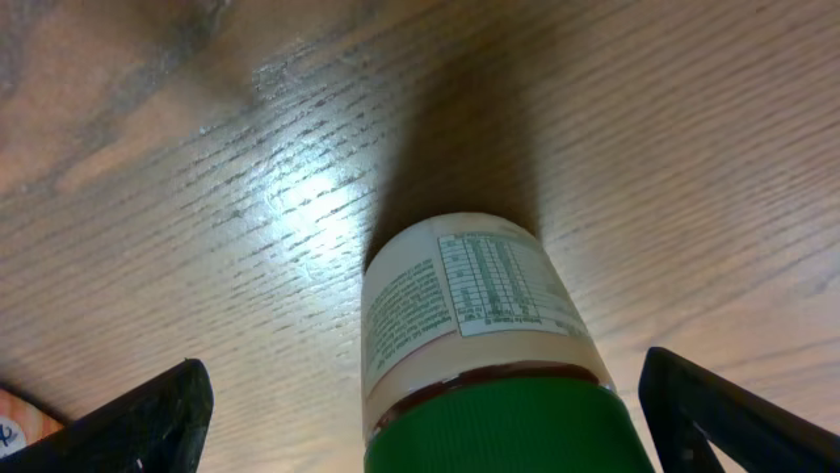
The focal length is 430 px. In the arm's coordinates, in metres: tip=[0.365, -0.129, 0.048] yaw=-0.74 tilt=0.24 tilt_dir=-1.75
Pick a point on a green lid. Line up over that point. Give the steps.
Green lid: at (526, 425)
Where the gripper would land: (415, 391)
Offset right in the image ~ 0.020 m
Offset up in the image ~ 0.006 m (measured in the arm's xy plane; from this camera angle, the point appears below the landing spot)
Image right, in the arm's axes = (cos(yaw), sin(yaw)) = (cos(-0.74), sin(-0.74)) = (0.738, -0.674)
Image up, in the arm's axes = (-sin(yaw), cos(yaw)) = (0.674, 0.738)
Move = offset right * image right + offset up * image up = 0.020 * (0.738, -0.674) + 0.006 * (0.674, 0.738) = (0.019, -0.009) m
New position = tip + move = (0.365, -0.129) + (0.019, -0.009) = (0.384, -0.138) m
Distance to move = sqrt(0.019**2 + (-0.009)**2) = 0.021 m
Lined up before moving (within 0.02 m)? 0.021 >= 0.02, so no
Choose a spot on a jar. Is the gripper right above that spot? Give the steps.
Jar: at (491, 400)
Where the gripper would land: (415, 391)
Offset right in the image ~ 0.014 m
Offset up in the image ~ 0.006 m (measured in the arm's xy plane; from this camera angle, the point appears below the landing spot)
Image right, in the arm's axes = (cos(yaw), sin(yaw)) = (cos(-0.74), sin(-0.74)) = (0.738, -0.674)
Image up, in the arm's axes = (-sin(yaw), cos(yaw)) = (0.674, 0.738)
Move = offset right * image right + offset up * image up = 0.014 * (0.738, -0.674) + 0.006 * (0.674, 0.738) = (0.014, -0.005) m
New position = tip + move = (0.365, -0.129) + (0.014, -0.005) = (0.379, -0.134) m
Distance to move = sqrt(0.014**2 + (-0.005)**2) = 0.015 m
Lined up (within 0.02 m)? 0.015 < 0.02, so yes
